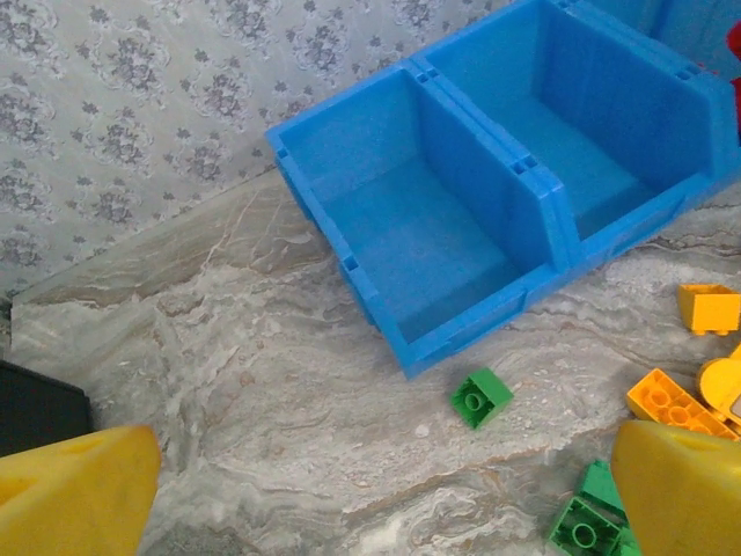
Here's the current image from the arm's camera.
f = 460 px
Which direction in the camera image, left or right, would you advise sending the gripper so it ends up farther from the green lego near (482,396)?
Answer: left
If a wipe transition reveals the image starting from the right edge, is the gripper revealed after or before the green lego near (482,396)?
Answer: after
